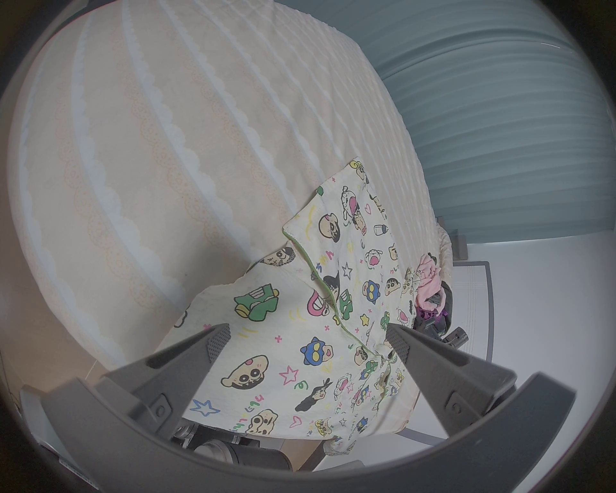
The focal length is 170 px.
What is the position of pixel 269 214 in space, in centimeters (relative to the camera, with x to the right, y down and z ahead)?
(-4.2, -3.5, 17.7)

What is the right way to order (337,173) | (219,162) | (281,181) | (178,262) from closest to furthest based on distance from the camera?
(178,262)
(219,162)
(281,181)
(337,173)

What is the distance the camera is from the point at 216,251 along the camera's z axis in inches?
5.38

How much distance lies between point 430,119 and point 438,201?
740mm

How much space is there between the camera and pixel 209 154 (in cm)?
13.4

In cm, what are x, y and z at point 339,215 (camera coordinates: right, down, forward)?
(4.5, -4.5, 23.0)

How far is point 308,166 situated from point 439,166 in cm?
151.0

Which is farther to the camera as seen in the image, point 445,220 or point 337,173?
point 445,220

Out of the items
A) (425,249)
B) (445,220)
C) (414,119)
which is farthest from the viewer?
(445,220)

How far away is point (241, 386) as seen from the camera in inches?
5.16

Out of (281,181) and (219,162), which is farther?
(281,181)

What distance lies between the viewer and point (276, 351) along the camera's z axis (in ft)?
0.529

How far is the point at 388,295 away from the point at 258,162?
0.368 metres

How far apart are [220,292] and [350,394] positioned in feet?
1.067

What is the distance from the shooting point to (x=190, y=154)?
0.122 metres

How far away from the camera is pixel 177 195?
0.379ft

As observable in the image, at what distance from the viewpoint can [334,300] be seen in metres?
0.202

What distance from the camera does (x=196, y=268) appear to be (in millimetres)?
124

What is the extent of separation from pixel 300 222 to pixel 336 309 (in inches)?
4.90

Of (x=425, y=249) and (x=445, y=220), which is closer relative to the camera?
(x=425, y=249)

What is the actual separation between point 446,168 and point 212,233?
1680 mm

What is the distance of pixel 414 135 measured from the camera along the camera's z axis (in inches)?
40.89

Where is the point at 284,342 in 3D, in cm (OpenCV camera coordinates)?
(-2.6, 10.7, 16.9)
